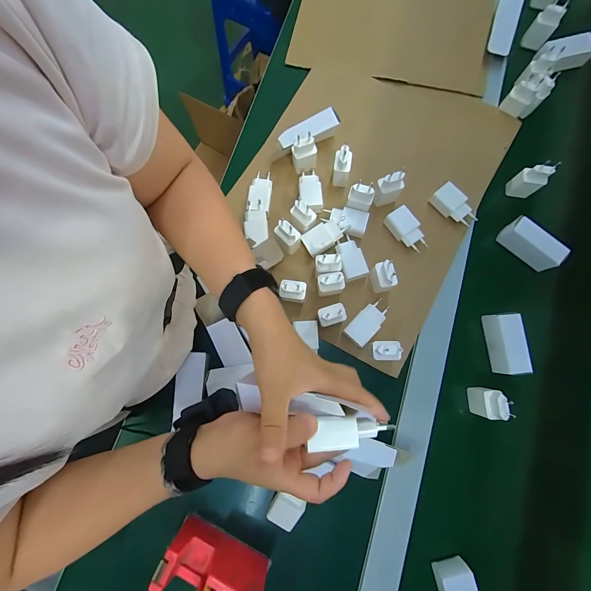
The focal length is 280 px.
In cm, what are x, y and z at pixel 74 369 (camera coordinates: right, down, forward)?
(-14.4, 4.8, 18.5)

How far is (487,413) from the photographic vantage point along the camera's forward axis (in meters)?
0.410

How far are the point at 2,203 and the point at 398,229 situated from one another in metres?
0.458

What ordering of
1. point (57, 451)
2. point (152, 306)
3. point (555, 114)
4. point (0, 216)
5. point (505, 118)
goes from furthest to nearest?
point (555, 114) → point (505, 118) → point (152, 306) → point (57, 451) → point (0, 216)

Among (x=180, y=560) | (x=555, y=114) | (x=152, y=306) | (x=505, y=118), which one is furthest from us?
(x=555, y=114)

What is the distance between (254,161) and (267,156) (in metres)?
0.027

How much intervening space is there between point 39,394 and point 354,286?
398 millimetres

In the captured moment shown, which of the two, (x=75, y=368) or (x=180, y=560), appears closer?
(x=75, y=368)

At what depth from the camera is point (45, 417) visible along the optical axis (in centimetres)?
17.0

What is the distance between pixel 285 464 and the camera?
24.4 cm

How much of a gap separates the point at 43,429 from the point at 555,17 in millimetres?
947

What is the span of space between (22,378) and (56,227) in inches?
3.42

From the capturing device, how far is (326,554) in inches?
16.98

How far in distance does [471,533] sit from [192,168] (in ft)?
2.876

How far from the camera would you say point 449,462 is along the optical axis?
704mm

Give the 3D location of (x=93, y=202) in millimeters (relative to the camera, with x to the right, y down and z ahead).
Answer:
(-117, -54, 165)

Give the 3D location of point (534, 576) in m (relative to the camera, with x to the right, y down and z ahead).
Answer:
(0.477, 0.560, 0.565)

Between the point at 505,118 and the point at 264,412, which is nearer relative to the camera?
the point at 264,412

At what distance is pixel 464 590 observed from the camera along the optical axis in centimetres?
37.7

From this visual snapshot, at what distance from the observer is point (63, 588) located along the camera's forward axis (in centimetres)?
41.8

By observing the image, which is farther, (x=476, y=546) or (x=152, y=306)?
(x=476, y=546)

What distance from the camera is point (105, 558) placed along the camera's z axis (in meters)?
0.431

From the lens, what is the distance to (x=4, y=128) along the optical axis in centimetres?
12.4
